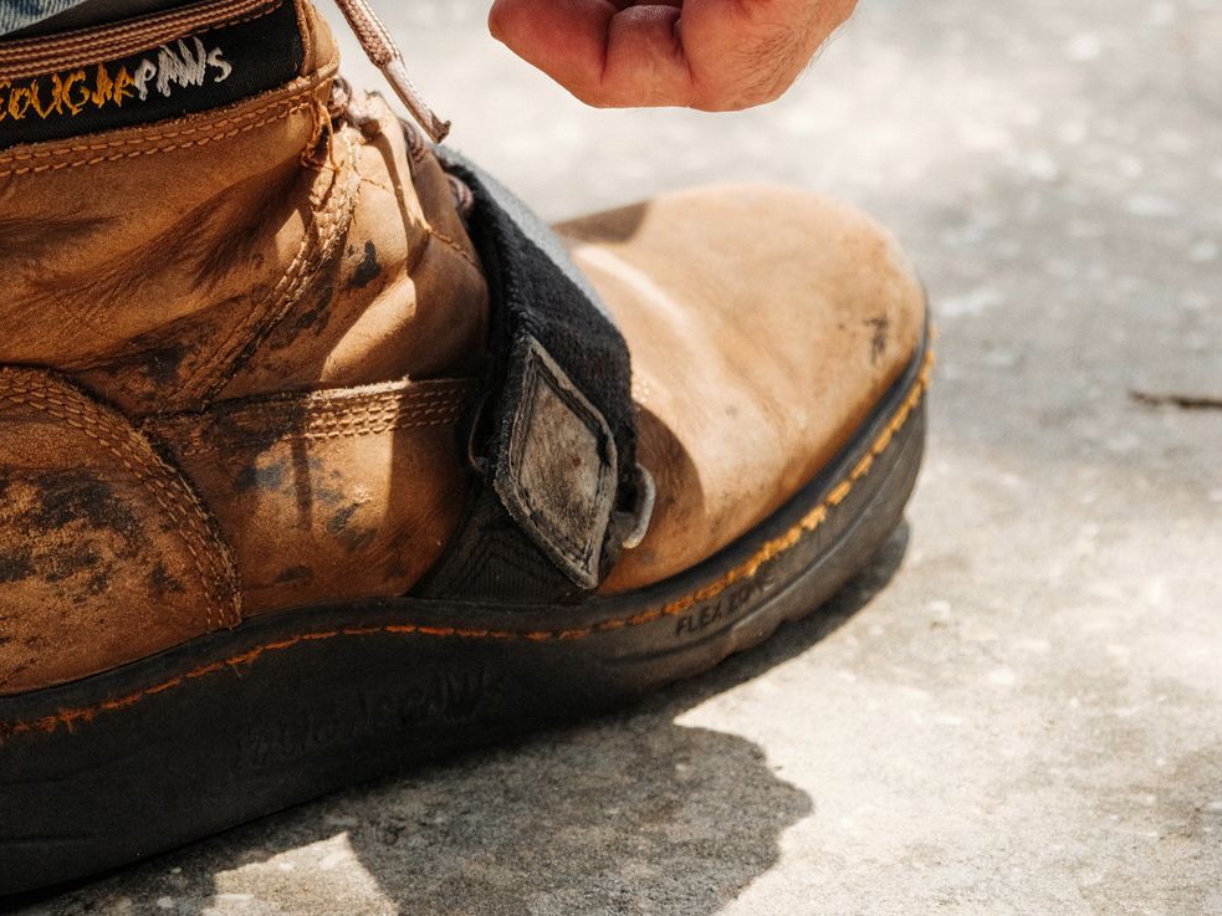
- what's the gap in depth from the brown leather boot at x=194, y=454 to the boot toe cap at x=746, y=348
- roughly 10.7 cm
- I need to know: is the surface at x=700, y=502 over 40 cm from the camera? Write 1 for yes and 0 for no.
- 1
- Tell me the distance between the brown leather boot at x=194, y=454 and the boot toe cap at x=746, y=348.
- roughly 16.8 cm
